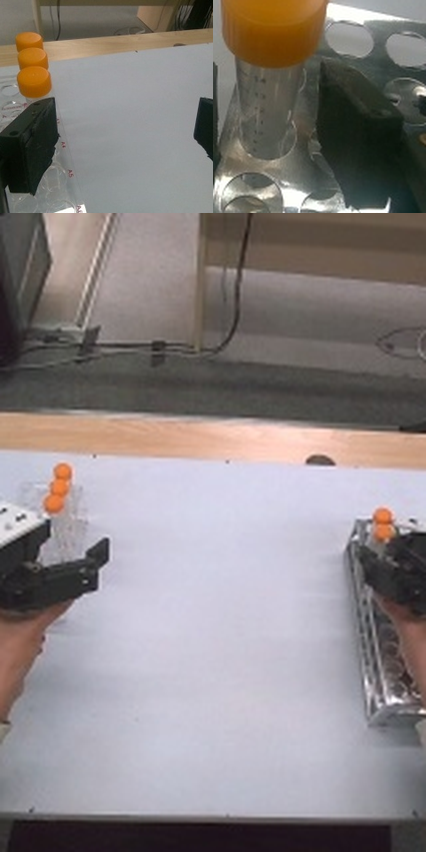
I wonder if the surface at (262, 24) is further away from the camera than the metal rack seen at (419, 86). -> no
I wonder if the surface at (305, 112) is further away from the camera than the surface at (232, 41). -> yes
Estimate how far from the lens the surface at (386, 139) is. No need to be exact. Answer in a sentence. -> The camera is separated from the surface at (386, 139) by 78 mm.
